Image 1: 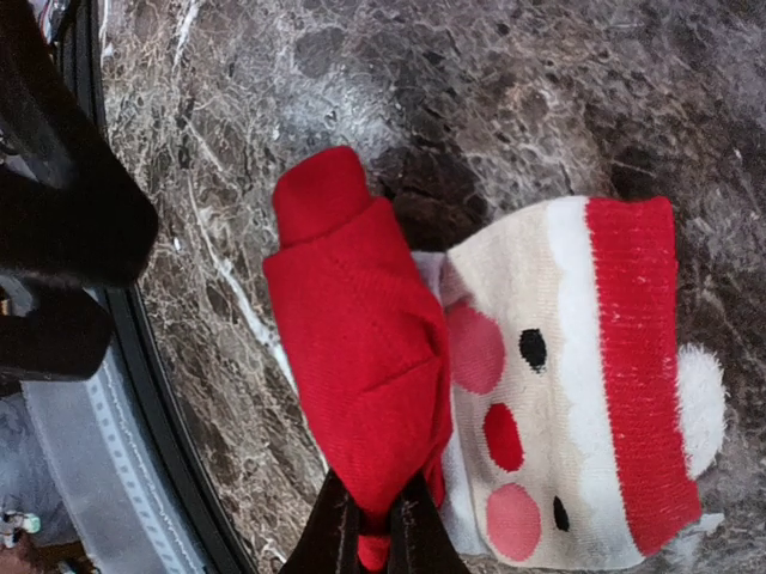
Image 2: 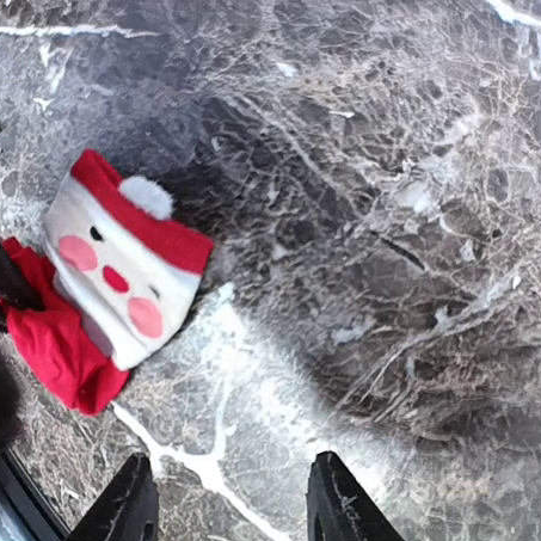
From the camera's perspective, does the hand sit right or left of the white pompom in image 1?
left

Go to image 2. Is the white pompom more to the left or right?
left

